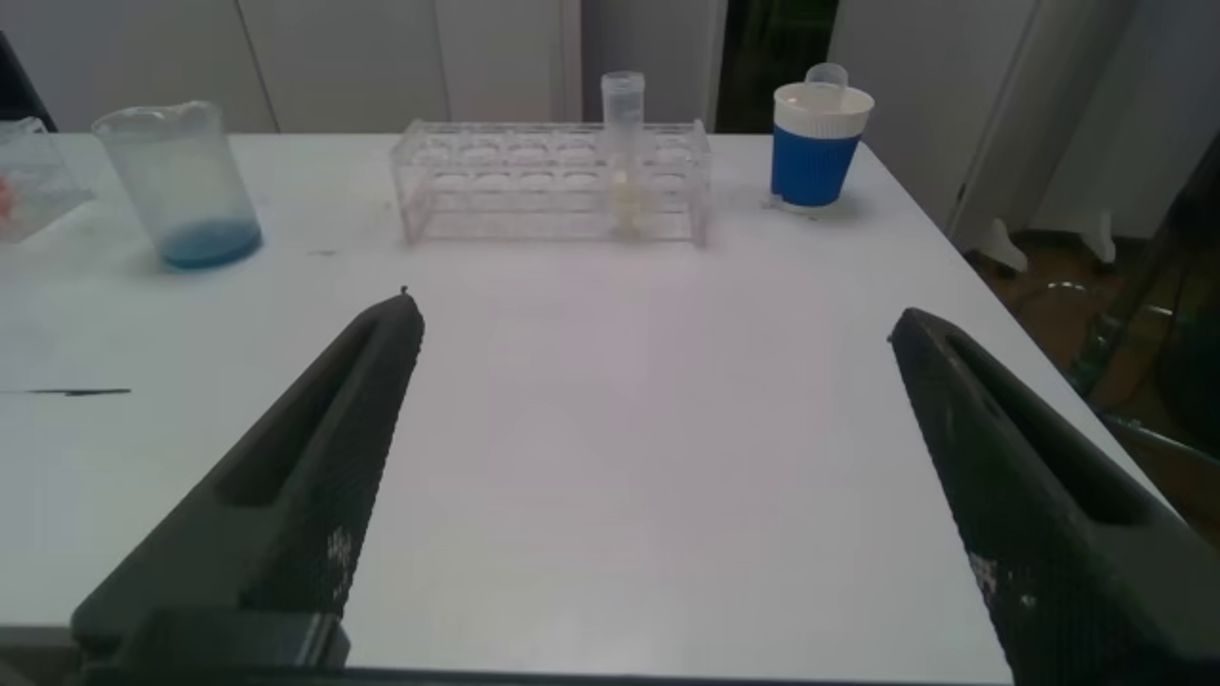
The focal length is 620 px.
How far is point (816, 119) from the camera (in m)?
0.476
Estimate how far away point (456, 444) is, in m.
0.331
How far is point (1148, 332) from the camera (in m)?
1.485
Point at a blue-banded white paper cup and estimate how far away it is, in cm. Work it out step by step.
Location: (824, 107)
Edges: (774, 123), (852, 152)
Size in pixels = √((852 - 774)² + (152 - 123)²) = 83 px
Actual size ≈ 6.8 cm
Depth = focal length × actual size / size in pixels = 620 × 6.8 / 83 = 50.8 cm
